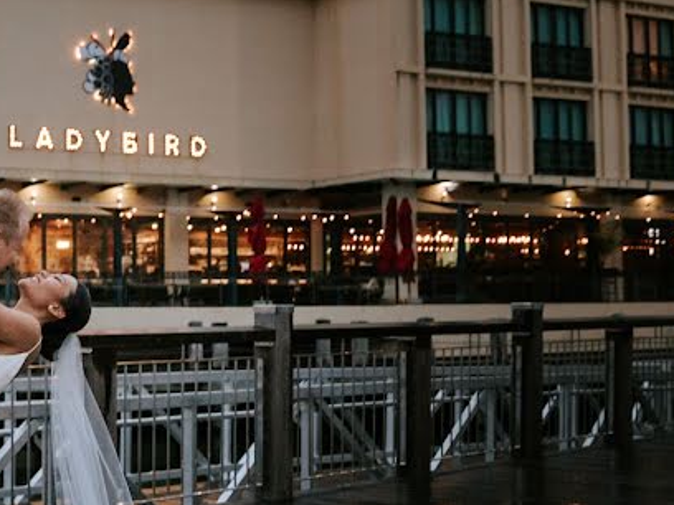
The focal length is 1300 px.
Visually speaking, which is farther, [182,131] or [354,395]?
[182,131]

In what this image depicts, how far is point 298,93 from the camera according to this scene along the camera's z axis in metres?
37.4

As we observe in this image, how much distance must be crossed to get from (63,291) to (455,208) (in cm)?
3318

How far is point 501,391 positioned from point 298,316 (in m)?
21.5

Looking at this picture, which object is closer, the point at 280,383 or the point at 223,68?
the point at 280,383

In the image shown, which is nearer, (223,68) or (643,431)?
(643,431)

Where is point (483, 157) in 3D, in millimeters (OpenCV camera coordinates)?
(4113, -2682, 37059)

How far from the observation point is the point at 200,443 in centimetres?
1278

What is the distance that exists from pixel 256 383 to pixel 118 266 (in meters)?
24.9

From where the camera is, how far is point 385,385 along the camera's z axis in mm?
10274

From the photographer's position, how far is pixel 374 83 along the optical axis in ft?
118

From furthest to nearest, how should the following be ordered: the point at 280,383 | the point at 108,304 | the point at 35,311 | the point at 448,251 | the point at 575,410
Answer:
the point at 448,251
the point at 108,304
the point at 575,410
the point at 280,383
the point at 35,311

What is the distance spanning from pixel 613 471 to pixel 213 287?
2383 centimetres

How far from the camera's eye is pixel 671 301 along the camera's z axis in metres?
40.4

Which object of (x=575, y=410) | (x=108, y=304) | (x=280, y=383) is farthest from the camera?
(x=108, y=304)

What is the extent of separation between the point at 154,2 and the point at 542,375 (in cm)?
2565

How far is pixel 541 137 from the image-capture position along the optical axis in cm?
3852

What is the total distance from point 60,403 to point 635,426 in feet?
35.8

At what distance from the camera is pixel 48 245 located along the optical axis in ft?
116

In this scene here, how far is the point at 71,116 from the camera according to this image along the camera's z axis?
34.0m

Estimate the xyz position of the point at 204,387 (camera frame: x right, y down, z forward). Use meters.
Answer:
(-1.05, 1.06, 10.15)

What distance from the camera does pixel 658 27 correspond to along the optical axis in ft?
134

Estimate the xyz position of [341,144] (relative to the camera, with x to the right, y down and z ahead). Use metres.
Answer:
(0.11, -3.09, 37.23)
